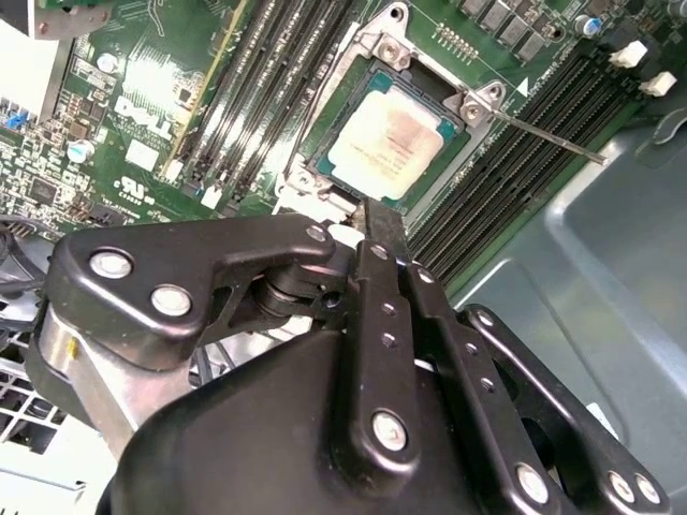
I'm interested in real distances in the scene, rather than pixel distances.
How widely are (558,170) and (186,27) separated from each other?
183mm

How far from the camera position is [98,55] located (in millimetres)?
179

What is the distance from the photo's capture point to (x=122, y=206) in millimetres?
219

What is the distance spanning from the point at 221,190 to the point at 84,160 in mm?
65

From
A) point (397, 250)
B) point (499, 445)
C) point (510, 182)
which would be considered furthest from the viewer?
point (510, 182)

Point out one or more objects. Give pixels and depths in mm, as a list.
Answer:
- cpu (399, 143): 195 mm

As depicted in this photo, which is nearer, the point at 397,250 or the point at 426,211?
the point at 397,250

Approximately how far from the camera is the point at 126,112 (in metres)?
0.193

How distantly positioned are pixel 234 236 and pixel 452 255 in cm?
16.5

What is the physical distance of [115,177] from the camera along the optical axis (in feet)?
0.689

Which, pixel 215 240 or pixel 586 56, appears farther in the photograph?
pixel 586 56

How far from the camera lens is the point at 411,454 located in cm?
6.0

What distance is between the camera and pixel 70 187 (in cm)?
21.2

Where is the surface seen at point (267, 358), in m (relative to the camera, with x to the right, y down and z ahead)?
(-0.013, 0.018, 0.074)

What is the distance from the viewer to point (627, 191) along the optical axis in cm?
19.0

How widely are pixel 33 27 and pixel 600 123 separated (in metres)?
0.221

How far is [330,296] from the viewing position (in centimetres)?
11.6

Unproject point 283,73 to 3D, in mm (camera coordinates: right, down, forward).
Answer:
(-25, -78, 183)
